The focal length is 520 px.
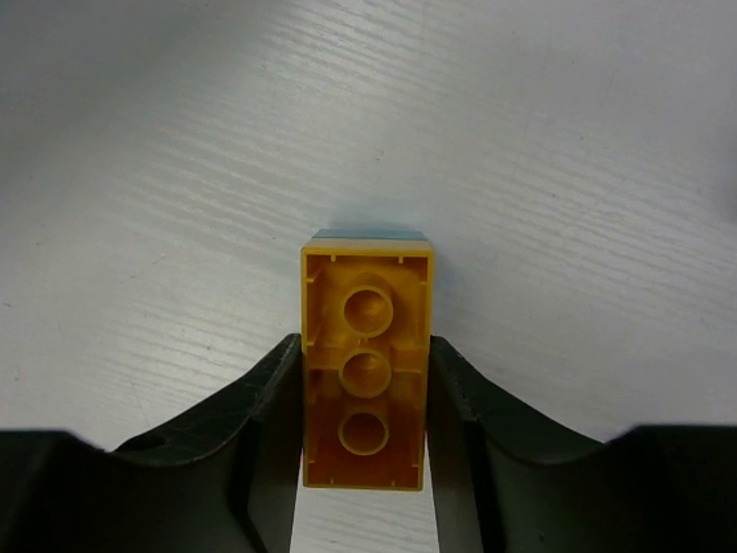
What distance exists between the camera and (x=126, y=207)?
16.3 centimetres

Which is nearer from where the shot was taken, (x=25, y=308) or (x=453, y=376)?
(x=453, y=376)

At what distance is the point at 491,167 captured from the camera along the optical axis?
157mm

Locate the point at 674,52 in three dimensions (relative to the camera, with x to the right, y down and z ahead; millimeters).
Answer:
(88, -65, 149)

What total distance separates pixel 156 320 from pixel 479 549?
13.5 cm

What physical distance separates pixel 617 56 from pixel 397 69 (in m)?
0.064

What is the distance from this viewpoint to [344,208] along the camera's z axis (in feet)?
0.528

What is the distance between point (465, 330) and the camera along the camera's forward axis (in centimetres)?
16.8

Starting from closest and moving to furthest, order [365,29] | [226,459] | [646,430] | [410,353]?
[646,430] → [226,459] → [410,353] → [365,29]

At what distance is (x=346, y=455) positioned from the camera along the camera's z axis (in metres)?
0.135

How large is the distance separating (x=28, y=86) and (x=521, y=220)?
0.156 meters

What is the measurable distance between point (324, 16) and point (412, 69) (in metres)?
0.029

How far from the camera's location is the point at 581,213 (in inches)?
6.28

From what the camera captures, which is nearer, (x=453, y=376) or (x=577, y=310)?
(x=453, y=376)

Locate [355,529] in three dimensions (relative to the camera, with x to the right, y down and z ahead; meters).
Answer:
(-0.005, 0.090, 0.185)

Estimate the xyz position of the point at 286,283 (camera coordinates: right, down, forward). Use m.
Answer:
(-0.026, 0.002, 0.167)

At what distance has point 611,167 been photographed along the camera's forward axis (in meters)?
0.156

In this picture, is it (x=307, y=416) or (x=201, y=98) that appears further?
(x=201, y=98)

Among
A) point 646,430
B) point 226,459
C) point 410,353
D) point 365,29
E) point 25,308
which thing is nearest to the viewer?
point 646,430

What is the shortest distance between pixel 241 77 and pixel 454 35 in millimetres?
64

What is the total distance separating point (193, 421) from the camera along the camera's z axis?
86mm

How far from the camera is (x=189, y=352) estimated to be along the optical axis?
0.172 meters

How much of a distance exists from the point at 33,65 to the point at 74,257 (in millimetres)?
59
